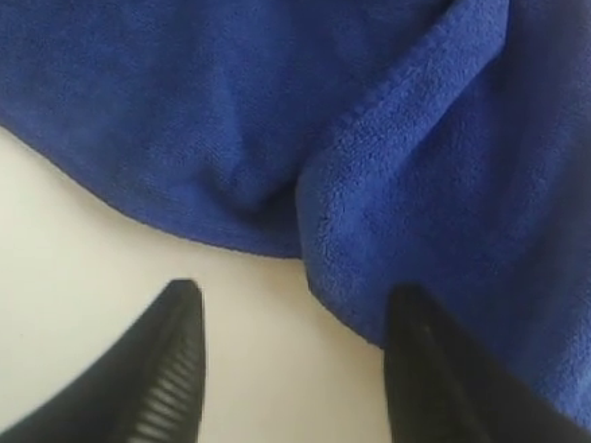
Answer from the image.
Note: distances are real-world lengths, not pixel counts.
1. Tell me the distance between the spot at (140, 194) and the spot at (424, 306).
Going straight from the spot at (140, 194) to the spot at (424, 306) covers 15 centimeters.
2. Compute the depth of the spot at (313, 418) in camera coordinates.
The spot at (313, 418) is at a depth of 24 centimeters.
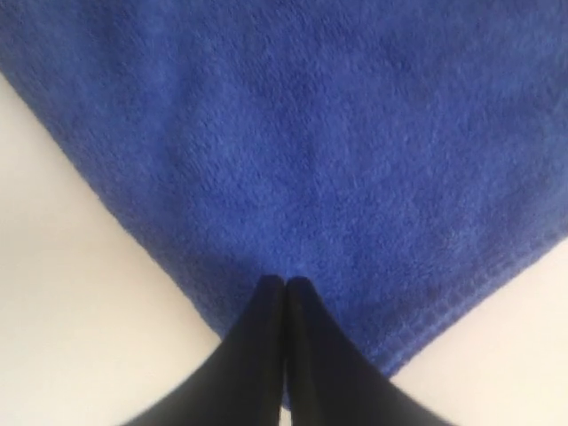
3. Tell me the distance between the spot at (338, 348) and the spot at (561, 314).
Going straight from the spot at (338, 348) to the spot at (561, 314) covers 10 centimeters.
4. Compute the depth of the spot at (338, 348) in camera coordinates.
The spot at (338, 348) is at a depth of 8 centimeters.
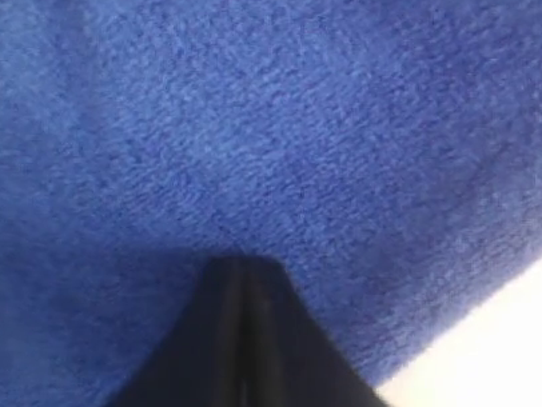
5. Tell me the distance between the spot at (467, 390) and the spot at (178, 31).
Going straight from the spot at (467, 390) to the spot at (178, 31) covers 8 centimeters.
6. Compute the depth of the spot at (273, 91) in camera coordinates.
The spot at (273, 91) is at a depth of 11 centimeters.
